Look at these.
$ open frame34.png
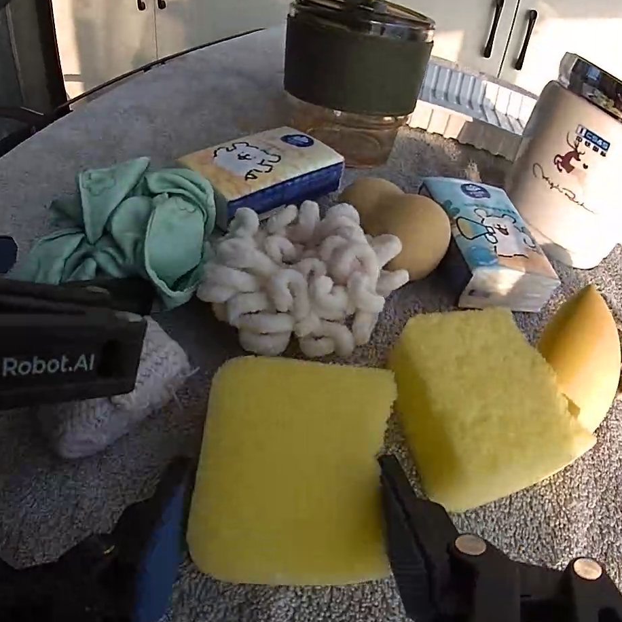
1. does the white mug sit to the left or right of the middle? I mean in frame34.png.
Right
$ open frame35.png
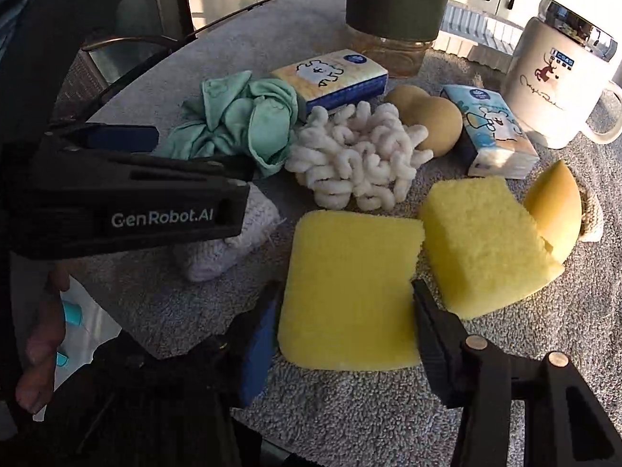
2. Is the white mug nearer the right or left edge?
Right
